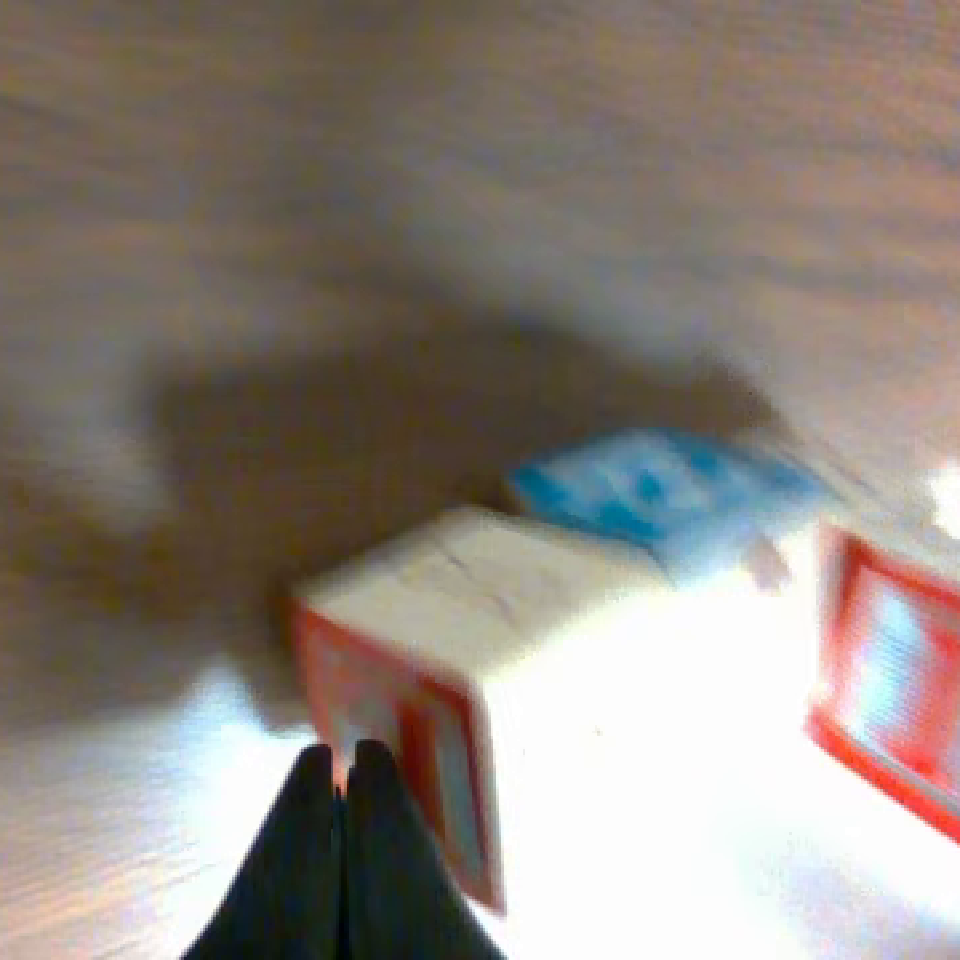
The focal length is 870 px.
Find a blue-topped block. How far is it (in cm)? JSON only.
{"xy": [684, 494], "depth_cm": 11.4}
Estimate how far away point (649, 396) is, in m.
0.13
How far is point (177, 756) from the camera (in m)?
0.10
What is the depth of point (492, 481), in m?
0.12
